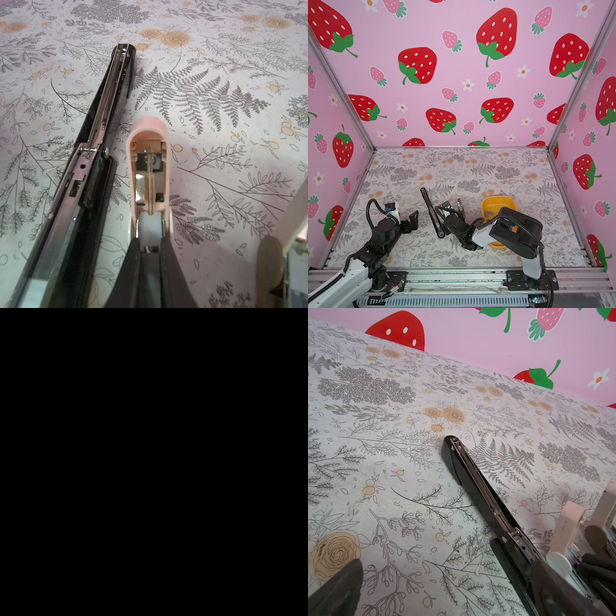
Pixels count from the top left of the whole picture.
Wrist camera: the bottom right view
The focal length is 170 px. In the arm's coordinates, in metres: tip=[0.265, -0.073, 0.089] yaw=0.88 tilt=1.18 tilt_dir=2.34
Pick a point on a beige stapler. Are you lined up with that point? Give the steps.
Beige stapler: at (608, 505)
Going straight down, the gripper lands at: (423, 591)
Offset right in the picture: about 0.217 m
Offset up in the picture: about 0.082 m
Picture right, in the arm's axes = (cos(yaw), sin(yaw)) = (cos(0.88), sin(0.88)) = (0.637, 0.771)
Picture up, in the arm's axes = (-sin(yaw), cos(yaw)) = (-0.771, 0.637)
Move = offset right * picture right + offset up * picture up = 0.217 * (0.637, 0.771) + 0.082 * (-0.771, 0.637) = (0.075, 0.220) m
Target = tip + move = (0.265, -0.073) + (0.075, 0.220) = (0.340, 0.147) m
Distance to move = sqrt(0.075^2 + 0.220^2) = 0.232 m
Lined up (within 0.02 m)? 0.232 >= 0.02, so no
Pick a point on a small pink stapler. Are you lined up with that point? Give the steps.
Small pink stapler: at (567, 521)
Going straight down, the gripper lands at: (423, 591)
Offset right in the picture: about 0.130 m
Offset up in the picture: about 0.049 m
Picture right, in the arm's axes = (cos(yaw), sin(yaw)) = (cos(0.88), sin(0.88)) = (0.637, 0.771)
Picture up, in the arm's axes = (-sin(yaw), cos(yaw)) = (-0.771, 0.637)
Move = offset right * picture right + offset up * picture up = 0.130 * (0.637, 0.771) + 0.049 * (-0.771, 0.637) = (0.045, 0.131) m
Target = tip + move = (0.265, -0.073) + (0.045, 0.131) = (0.310, 0.058) m
Distance to move = sqrt(0.045^2 + 0.131^2) = 0.139 m
Lined up (within 0.02 m)? 0.139 >= 0.02, so no
